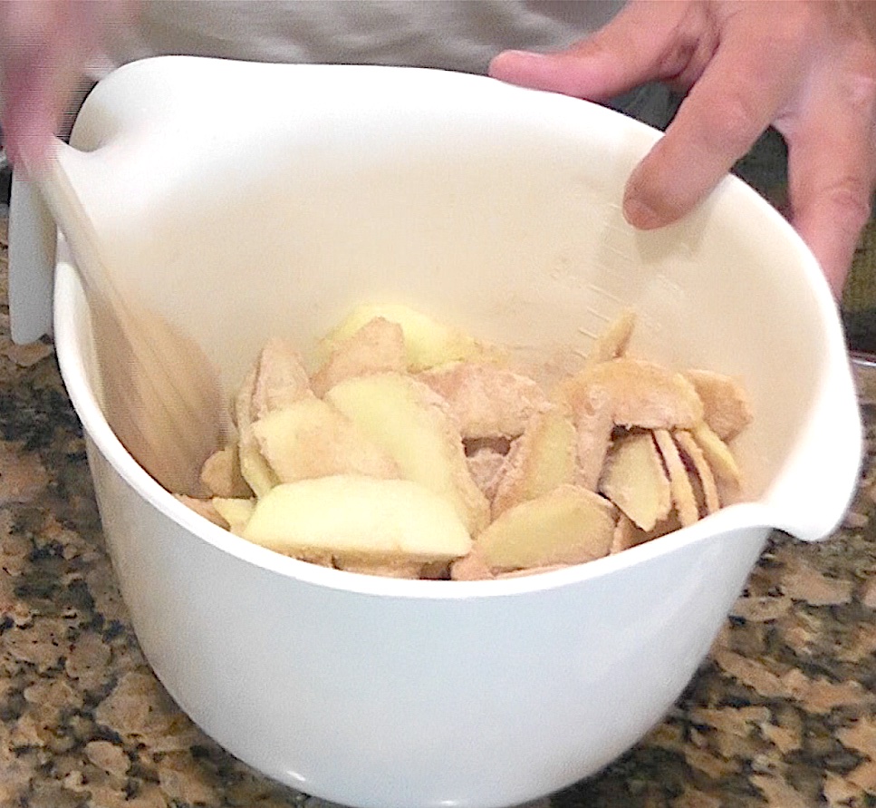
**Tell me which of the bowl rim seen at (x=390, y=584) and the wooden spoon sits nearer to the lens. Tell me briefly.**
The closer one is the bowl rim.

